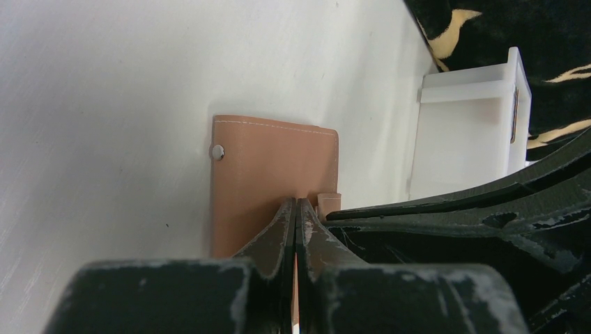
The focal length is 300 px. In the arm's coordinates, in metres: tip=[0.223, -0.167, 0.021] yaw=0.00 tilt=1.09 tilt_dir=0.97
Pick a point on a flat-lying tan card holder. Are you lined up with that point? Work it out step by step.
Flat-lying tan card holder: at (277, 163)
Spot straight below the gripper: (296, 205)
Error right in the image: about -0.009 m
Error up in the image: about 0.021 m
Image right, in the arm's axes = (cos(yaw), sin(yaw)) = (cos(0.00), sin(0.00)) = (1.000, 0.000)
Image up, in the arm's axes = (-sin(yaw), cos(yaw)) = (0.000, 1.000)
Move = error right * image right + error up * image up = -0.009 * (1.000, 0.000) + 0.021 * (0.000, 1.000) = (-0.009, 0.021) m
New position = tip + move = (0.223, -0.167) + (-0.009, 0.021) = (0.214, -0.146) m
Distance to move = sqrt((-0.009)^2 + 0.021^2) = 0.023 m
Lined up (within 0.02 m)? 0.023 >= 0.02, so no
